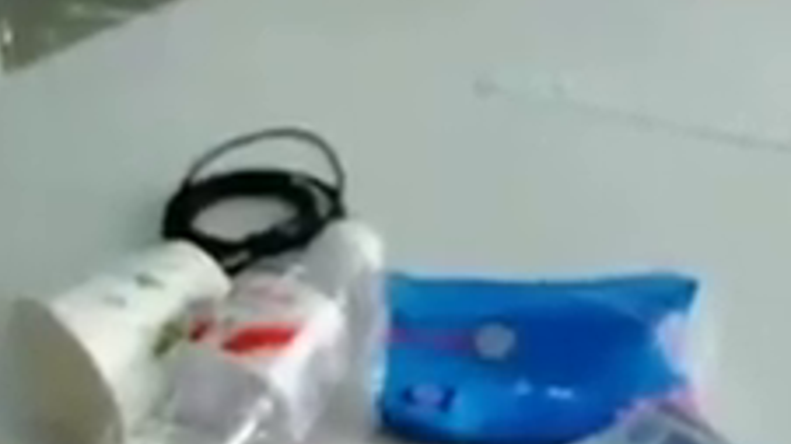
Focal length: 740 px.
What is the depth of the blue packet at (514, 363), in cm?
30.7
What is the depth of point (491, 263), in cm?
38.8
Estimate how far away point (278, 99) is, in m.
0.58
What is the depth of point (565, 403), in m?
0.28
